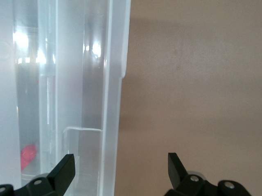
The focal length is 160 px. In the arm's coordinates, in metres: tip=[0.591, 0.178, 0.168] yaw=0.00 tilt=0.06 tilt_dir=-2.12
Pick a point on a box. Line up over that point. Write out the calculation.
Box: at (116, 81)
Going straight down, the gripper lands at: (128, 114)
Offset right in the image ≈ -0.004 m
Offset up in the image ≈ 0.077 m
Image right, in the arm's axes = (cos(yaw), sin(yaw)) = (cos(0.00), sin(0.00)) = (1.000, 0.000)
Image up, in the arm's axes = (-sin(yaw), cos(yaw)) = (0.000, 1.000)
Move = offset right · image right + offset up · image up = -0.004 · (1.000, 0.000) + 0.077 · (0.000, 1.000) = (-0.004, 0.077) m
Target = tip + move = (0.591, 0.178) + (-0.004, 0.077) = (0.587, 0.255) m
Distance to move = √((-0.004)² + 0.077²) = 0.077 m
Already lined up (within 0.02 m)? 0.077 ≥ 0.02, so no
